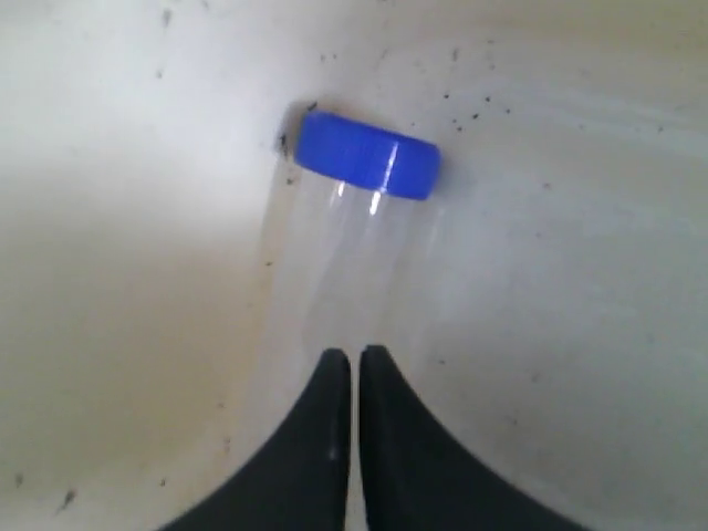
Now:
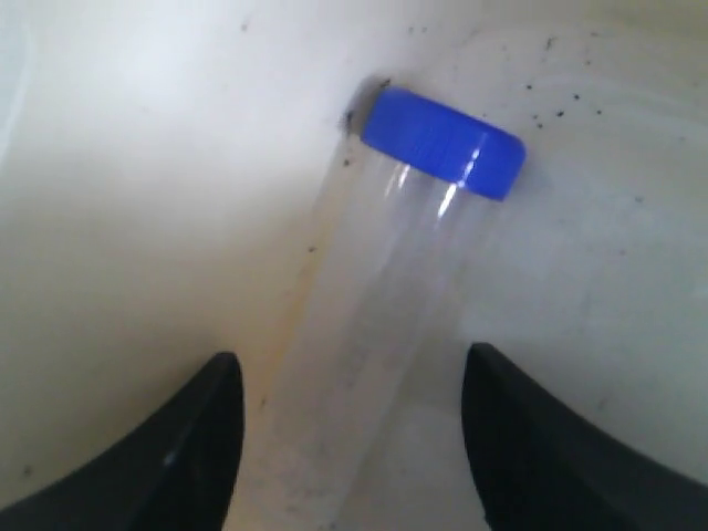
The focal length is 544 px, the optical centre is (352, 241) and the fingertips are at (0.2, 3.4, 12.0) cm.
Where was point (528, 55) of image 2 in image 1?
[439, 67]
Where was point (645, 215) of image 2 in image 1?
[554, 198]
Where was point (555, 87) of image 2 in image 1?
[468, 93]
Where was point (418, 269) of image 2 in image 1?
[357, 271]
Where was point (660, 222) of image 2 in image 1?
[566, 203]
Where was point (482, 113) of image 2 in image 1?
[411, 122]
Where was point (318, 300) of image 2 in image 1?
[273, 310]
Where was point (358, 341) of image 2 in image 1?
[314, 342]
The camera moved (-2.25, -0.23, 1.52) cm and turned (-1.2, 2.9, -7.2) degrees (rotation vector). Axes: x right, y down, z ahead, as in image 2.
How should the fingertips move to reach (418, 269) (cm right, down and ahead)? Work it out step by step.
Match in image 1: (357, 271)
Lens distortion: small
With the camera's turn undone = (357, 271) rotated by (1.2, -2.9, 7.2) degrees = (326, 258)
Parallax in x = 326 - 418 = -92 px
Pixels from centre = 326 - 352 = -26 px
Depth = (focal length * move right - pixels from centre * move ahead) / parallax = (544 * (-2.25) - (-26) * 1.52) / (-92) = (-1224 - (-39.52)) / (-92) = -1184.48 / (-92) = 12.9 cm
Right of the camera = (x - centre x) * depth / focal length = (418 - 352) * 12.9 / 544 = 1.6 cm
Down from the camera = (y - centre y) * depth / focal length = (269 - 241) * 12.9 / 544 = 0.7 cm
Offset = (right, down, depth) - fingertips = (1.6, 0.7, 12.9) - (0.2, 3.4, 12.0) = (1.4, -2.7, 0.9) cm
Between the fingers? no
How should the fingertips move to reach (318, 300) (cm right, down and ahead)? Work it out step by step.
Match in image 1: (273, 310)
Lens distortion: small
With the camera's turn undone = (273, 310) rotated by (1.2, -2.9, 7.2) degrees = (238, 287)
Parallax in x = 238 - 318 = -80 px
Pixels from centre = 238 - 352 = -114 px
Depth = (focal length * move right - pixels from centre * move ahead) / parallax = (544 * (-2.25) - (-114) * 1.52) / (-80) = (-1224 - (-173.28)) / (-80) = -1050.72 / (-80) = 13.1 cm
Right of the camera = (x - centre x) * depth / focal length = (318 - 352) * 13.1 / 544 = -0.8 cm
Down from the camera = (y - centre y) * depth / focal length = (300 - 241) * 13.1 / 544 = 1.4 cm
Offset = (right, down, depth) - fingertips = (-0.8, 1.4, 13.1) - (0.2, 3.4, 12.0) = (-1.0, -2.0, 1.1) cm
Between the fingers? no
